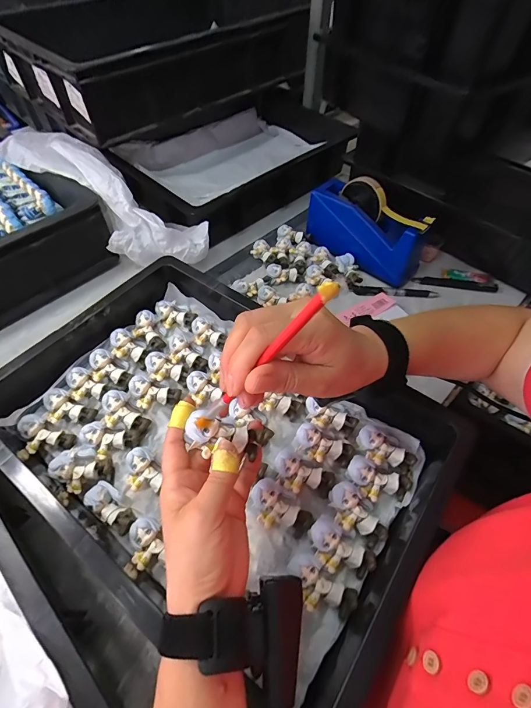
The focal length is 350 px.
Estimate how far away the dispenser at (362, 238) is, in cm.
58.2
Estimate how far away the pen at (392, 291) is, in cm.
57.0
